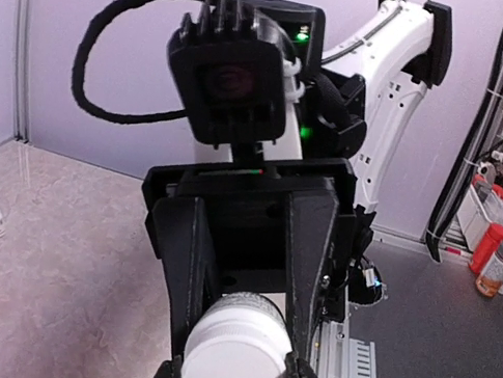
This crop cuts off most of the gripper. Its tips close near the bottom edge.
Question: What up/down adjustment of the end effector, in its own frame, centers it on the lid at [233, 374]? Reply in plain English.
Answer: Approximately 1.0cm up.

